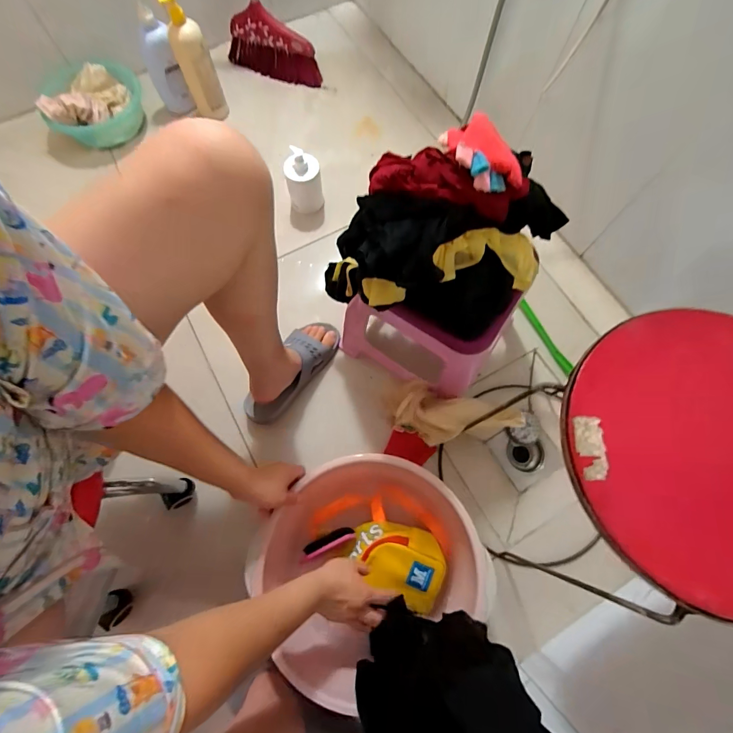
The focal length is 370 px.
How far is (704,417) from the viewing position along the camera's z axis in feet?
1.182

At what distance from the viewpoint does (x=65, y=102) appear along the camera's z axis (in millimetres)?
947

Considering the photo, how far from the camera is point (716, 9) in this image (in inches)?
21.67

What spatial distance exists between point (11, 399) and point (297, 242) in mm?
754

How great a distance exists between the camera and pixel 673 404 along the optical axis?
0.366m

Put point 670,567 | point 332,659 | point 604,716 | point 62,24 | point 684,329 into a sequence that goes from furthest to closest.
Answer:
1. point 62,24
2. point 332,659
3. point 604,716
4. point 684,329
5. point 670,567

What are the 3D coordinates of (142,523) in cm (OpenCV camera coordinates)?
(-44.8, 31.3, 74.2)

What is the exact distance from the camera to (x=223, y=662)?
366 mm

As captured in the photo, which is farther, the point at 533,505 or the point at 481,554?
the point at 533,505

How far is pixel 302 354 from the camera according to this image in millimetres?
776

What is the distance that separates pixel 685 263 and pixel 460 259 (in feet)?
1.700

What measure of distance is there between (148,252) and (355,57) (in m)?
1.119

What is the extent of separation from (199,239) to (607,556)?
853 millimetres

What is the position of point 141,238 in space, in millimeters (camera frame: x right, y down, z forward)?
(-231, -131, 380)

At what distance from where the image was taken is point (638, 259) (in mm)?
783

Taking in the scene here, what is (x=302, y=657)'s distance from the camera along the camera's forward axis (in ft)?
1.963

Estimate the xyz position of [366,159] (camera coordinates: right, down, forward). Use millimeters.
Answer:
(-1, -557, 998)

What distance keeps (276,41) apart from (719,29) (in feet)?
3.318

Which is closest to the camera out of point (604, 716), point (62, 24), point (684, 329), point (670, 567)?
point (670, 567)

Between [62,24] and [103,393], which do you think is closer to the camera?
[103,393]

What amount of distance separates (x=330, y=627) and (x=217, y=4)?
1550 mm

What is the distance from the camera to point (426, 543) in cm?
65.2
